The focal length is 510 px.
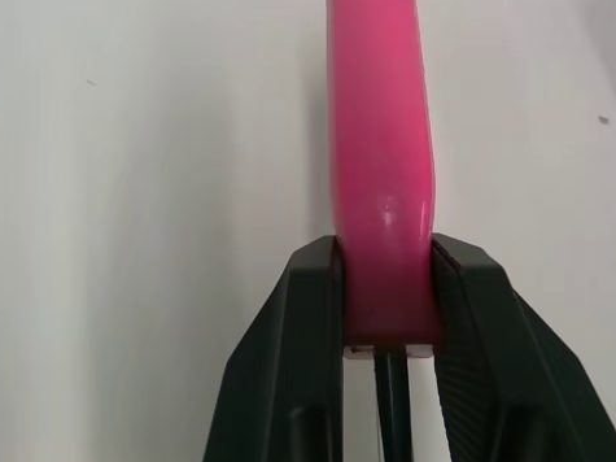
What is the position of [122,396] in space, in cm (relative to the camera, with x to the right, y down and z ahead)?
(-4.6, 4.1, 13.3)

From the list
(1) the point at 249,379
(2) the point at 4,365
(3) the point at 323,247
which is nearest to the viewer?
(1) the point at 249,379

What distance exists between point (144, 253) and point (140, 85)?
0.06 m

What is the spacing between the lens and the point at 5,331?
0.457 ft

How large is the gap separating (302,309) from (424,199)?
0.03 metres

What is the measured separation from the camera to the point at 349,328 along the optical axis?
8.4 centimetres

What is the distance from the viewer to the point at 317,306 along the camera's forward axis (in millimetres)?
72

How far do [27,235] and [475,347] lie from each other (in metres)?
0.13

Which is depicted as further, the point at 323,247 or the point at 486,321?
the point at 323,247

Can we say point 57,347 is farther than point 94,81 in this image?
No

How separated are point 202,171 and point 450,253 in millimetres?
93

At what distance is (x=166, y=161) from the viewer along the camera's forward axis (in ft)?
0.51

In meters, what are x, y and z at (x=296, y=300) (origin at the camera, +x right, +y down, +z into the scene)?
(-0.002, 0.010, 0.073)

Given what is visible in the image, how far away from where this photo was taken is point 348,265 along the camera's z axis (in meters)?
0.09

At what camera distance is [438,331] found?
0.270 ft

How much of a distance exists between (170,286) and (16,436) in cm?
5.0

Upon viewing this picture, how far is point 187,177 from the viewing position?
0.506 feet

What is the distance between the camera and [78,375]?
0.443 feet

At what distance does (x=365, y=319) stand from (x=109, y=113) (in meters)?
0.12

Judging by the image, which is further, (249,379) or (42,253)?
(42,253)

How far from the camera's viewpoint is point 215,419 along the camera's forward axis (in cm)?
6.3

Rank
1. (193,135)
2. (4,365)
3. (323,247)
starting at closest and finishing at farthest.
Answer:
1. (323,247)
2. (4,365)
3. (193,135)

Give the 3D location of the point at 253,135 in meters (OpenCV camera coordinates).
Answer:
(-0.017, -0.030, 0.159)
